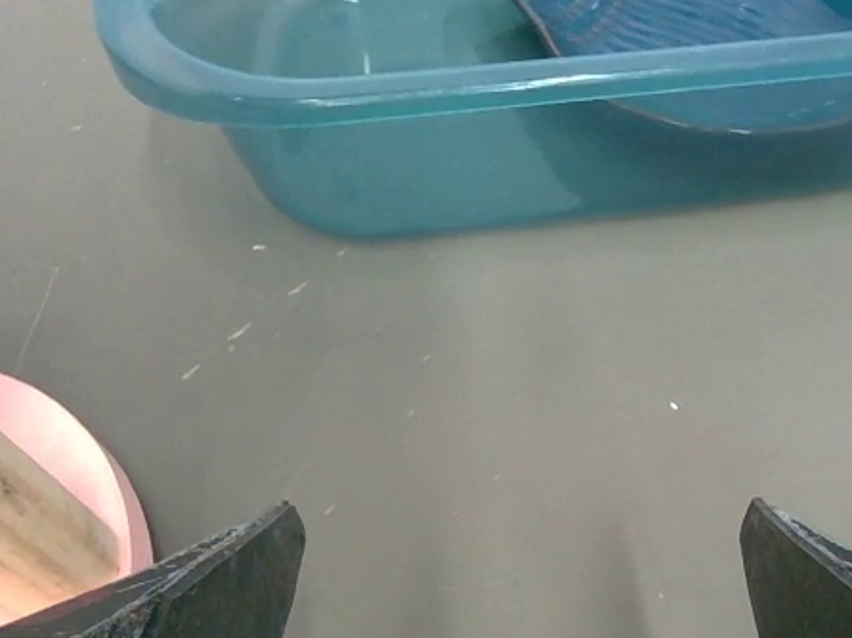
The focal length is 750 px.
Where does the teal bin at (390,98) sit laterally compared with the fingertips? A rough figure will do. About 0.04 m to the left.
Forward distance along the gripper's pointing direction, fingertips to the teal bin at (390,98)? A rough figure will do. 0.13 m forward.
